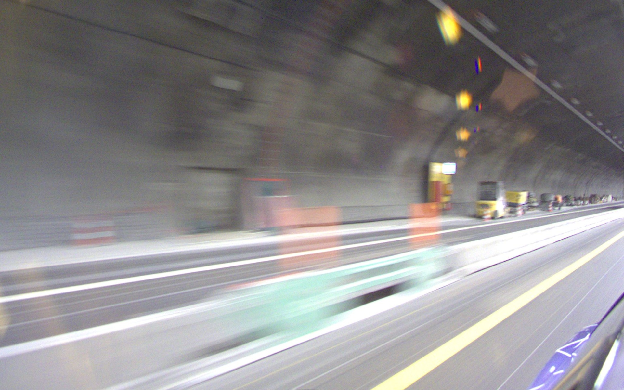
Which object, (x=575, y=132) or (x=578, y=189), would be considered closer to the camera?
(x=575, y=132)

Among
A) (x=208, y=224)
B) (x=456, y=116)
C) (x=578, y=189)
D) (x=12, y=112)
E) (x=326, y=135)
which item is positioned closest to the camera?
(x=12, y=112)

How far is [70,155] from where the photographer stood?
26.3 ft

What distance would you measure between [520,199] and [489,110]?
8174mm

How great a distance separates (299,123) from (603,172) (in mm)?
63221

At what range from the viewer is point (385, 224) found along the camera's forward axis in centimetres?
1387

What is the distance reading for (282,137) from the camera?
11890 mm

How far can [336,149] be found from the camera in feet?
45.3

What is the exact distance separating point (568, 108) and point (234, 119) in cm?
2465

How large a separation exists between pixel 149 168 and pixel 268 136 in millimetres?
4060

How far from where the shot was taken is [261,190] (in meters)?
11.6

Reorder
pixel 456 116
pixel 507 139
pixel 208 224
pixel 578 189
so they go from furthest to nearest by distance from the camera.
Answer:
pixel 578 189, pixel 507 139, pixel 456 116, pixel 208 224

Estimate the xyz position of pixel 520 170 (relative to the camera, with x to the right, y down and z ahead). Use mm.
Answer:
(19133, -1769, 29020)

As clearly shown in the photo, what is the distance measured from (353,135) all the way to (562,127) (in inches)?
900

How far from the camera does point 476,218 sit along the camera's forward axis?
18332mm

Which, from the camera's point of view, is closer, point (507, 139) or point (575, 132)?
point (507, 139)

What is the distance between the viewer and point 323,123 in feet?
41.8

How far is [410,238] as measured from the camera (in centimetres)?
1029

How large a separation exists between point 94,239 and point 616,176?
85745 millimetres

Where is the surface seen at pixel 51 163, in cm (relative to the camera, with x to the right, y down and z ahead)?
(-619, -65, 780)

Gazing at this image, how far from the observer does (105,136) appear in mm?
8426

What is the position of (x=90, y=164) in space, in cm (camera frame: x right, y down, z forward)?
(-558, -67, 829)

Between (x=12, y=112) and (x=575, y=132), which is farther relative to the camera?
(x=575, y=132)
